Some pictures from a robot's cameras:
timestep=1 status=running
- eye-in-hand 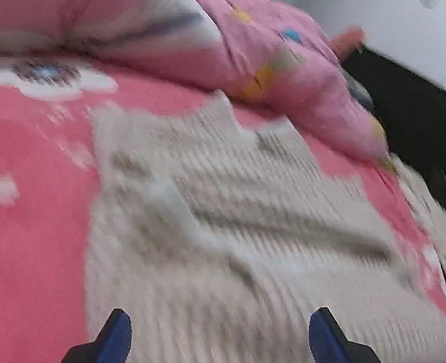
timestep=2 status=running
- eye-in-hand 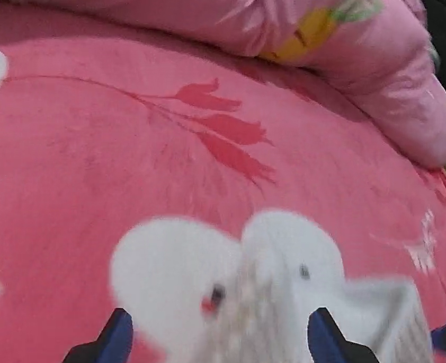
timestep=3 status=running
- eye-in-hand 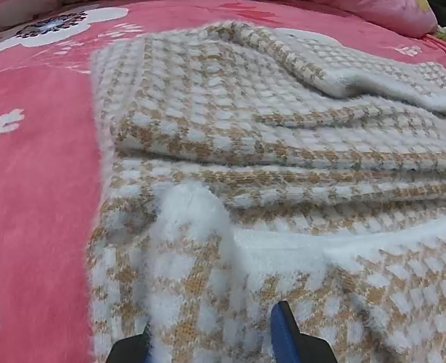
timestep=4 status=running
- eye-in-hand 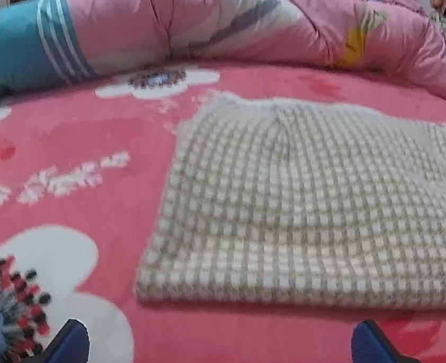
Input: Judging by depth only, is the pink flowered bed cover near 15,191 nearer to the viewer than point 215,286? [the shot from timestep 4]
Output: No.
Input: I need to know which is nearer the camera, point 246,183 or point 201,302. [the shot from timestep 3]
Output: point 201,302
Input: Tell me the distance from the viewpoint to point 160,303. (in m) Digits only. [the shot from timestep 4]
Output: 0.222
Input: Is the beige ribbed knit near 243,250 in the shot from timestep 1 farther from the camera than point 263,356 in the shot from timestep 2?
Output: Yes.
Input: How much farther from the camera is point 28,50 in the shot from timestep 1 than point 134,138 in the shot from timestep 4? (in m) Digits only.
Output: 0.113
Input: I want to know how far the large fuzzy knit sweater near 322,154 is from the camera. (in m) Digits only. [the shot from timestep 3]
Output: 0.162
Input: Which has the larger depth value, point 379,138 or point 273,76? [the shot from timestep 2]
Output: point 379,138
